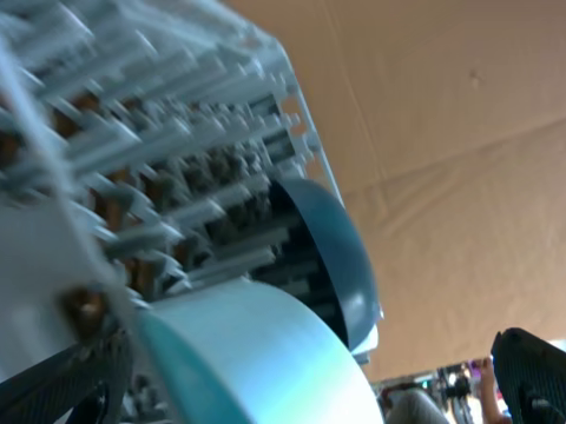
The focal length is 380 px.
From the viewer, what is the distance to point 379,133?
673 mm

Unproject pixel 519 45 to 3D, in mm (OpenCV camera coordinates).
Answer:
(379, -268, 579)

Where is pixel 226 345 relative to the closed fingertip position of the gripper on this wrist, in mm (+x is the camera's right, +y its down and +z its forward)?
(-26, 12, 38)

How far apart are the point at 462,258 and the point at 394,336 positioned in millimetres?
214

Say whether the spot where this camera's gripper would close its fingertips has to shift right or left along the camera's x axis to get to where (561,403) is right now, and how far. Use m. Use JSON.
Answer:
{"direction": "right", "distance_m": 0.046}

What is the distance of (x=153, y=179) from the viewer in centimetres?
33.0

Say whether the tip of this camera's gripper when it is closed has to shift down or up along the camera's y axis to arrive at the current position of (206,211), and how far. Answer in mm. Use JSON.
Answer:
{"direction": "up", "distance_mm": 34}

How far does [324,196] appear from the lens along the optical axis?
1.216 feet

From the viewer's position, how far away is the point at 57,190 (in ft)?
0.461

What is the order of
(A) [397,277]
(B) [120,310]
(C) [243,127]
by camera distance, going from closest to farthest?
1. (B) [120,310]
2. (C) [243,127]
3. (A) [397,277]

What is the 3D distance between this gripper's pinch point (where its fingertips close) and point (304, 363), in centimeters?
4.4

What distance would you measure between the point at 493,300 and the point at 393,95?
1.406ft

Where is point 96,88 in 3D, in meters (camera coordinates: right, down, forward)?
(-0.140, -0.093, 0.300)

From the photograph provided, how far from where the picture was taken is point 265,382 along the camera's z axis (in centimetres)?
12.5

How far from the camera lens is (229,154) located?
0.467m

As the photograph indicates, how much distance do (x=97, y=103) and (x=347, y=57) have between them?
1.548ft

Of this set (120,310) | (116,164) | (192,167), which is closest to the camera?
(120,310)

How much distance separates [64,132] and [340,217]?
227 millimetres

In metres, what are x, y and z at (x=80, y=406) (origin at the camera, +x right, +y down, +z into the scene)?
(-0.042, 0.041, 0.083)

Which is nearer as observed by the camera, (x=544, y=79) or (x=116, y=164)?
(x=116, y=164)

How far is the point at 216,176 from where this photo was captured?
421 mm

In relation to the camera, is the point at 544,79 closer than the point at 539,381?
No

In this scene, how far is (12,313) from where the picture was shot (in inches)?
6.14

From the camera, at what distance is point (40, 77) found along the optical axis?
0.258 meters

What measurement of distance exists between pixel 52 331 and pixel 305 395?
0.342 ft

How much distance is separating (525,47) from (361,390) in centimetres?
65.6

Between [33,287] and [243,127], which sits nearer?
[33,287]
